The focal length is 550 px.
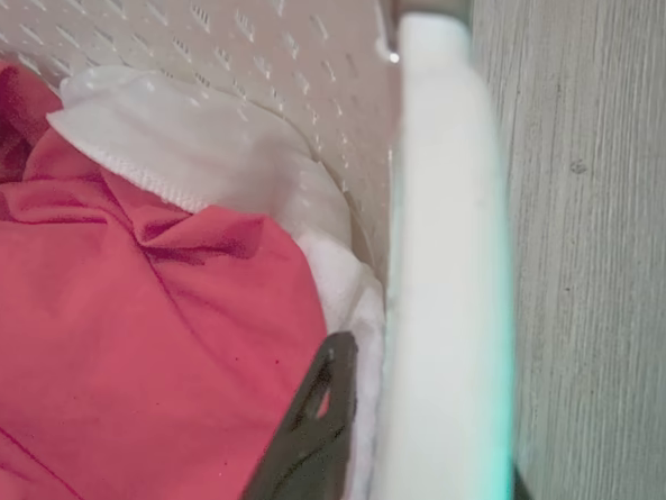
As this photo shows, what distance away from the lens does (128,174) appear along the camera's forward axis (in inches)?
6.96

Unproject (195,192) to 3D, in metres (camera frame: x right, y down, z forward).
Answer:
(-0.042, -0.018, 0.177)

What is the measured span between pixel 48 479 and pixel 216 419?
0.163 ft

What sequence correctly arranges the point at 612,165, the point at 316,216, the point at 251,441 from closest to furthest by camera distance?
the point at 251,441
the point at 316,216
the point at 612,165

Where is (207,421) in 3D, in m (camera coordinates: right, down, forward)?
(-0.035, 0.048, 0.157)

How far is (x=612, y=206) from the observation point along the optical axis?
0.209 metres

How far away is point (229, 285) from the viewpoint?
17.0 cm

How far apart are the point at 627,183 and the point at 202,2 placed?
0.549 ft

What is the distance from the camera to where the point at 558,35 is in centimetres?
22.5

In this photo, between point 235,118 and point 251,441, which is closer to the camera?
point 251,441

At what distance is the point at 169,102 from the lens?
0.180 metres

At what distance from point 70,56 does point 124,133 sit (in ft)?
0.104

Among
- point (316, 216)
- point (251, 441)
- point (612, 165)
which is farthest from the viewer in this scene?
point (612, 165)

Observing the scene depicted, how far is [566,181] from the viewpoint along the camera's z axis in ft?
0.703

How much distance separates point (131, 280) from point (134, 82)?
0.063m

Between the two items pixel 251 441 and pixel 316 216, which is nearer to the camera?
pixel 251 441

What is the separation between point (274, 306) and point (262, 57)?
0.072m

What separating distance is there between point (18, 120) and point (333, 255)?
0.121 m

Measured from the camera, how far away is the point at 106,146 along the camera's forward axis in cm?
17.8

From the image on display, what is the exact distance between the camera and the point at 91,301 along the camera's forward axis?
6.65 inches

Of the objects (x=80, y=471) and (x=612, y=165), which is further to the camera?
(x=612, y=165)

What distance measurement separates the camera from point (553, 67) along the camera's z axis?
0.731 ft

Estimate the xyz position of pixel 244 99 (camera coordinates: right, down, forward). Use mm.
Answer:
(-28, -49, 181)
